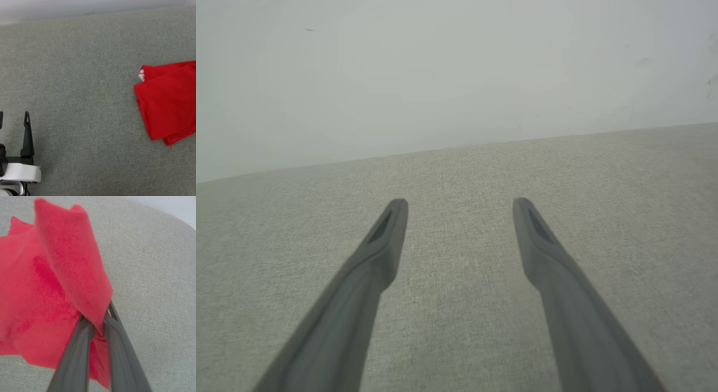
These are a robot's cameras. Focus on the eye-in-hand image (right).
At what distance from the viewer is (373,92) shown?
0.51 m

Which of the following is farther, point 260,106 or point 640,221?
point 260,106

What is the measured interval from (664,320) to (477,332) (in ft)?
0.38

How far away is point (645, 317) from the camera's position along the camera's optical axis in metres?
0.15

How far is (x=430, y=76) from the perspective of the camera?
0.50m

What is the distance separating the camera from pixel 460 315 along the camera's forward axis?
0.17 metres

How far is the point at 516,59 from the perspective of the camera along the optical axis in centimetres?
50.2

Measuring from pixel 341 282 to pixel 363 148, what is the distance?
0.54m

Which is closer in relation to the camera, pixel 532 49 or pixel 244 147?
pixel 532 49

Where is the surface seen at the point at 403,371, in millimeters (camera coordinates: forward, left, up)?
(149, 29, -96)

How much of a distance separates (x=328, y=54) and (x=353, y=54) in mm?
44

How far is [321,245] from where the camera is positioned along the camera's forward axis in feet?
0.76

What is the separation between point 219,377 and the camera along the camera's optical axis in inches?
6.02

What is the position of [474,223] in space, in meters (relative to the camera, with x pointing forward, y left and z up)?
(0.237, -0.017, -0.024)

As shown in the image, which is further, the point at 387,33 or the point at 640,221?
the point at 387,33

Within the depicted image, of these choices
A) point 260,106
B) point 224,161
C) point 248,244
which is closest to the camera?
point 248,244

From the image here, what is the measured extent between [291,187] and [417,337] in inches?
10.40

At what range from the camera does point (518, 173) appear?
11.95 inches

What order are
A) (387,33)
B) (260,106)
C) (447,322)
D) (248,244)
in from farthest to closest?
(260,106)
(387,33)
(248,244)
(447,322)

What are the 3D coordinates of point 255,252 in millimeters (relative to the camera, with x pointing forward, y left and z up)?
(234, 172, -49)

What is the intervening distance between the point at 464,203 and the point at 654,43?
22.56 inches

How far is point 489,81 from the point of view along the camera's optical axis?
52.0cm

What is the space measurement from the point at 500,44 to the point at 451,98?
137mm
